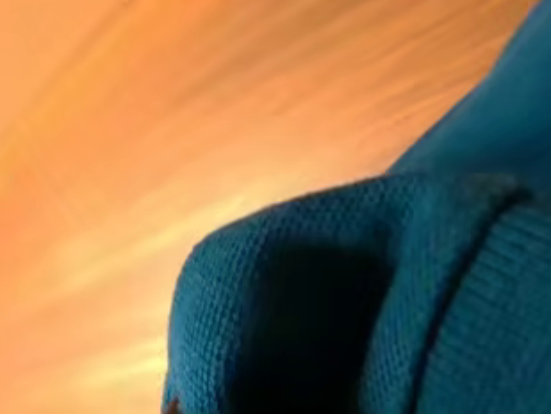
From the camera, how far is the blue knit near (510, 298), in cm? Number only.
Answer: 7.7
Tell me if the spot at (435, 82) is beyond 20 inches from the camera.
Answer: No
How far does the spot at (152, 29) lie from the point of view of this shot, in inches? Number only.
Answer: 14.9
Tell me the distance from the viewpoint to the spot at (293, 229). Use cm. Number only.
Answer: 8.2
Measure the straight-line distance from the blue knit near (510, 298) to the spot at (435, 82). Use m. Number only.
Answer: 0.178
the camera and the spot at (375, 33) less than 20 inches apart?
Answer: Yes
